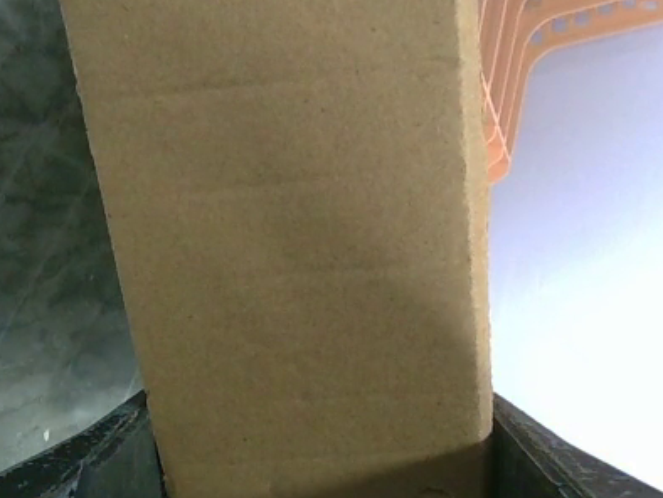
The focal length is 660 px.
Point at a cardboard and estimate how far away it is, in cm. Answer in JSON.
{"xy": [278, 61], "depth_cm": 10.3}
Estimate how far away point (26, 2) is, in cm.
18.8
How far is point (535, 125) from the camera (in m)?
0.744
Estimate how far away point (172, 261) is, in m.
0.114
